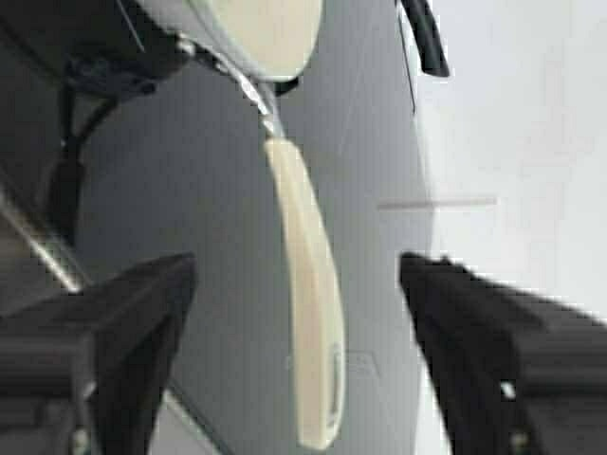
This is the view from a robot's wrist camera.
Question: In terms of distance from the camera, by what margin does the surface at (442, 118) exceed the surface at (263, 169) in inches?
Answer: Roughly 23.6 inches

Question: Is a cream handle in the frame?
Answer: Yes

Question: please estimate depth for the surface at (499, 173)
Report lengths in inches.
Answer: Roughly 37.5 inches

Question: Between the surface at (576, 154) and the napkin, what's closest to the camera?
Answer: This image doesn't seem to have a napkin in it.

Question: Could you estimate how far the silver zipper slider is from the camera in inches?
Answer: I can't spot any silver zipper slider.

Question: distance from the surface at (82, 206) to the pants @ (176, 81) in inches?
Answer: This photo doesn't show any pants.

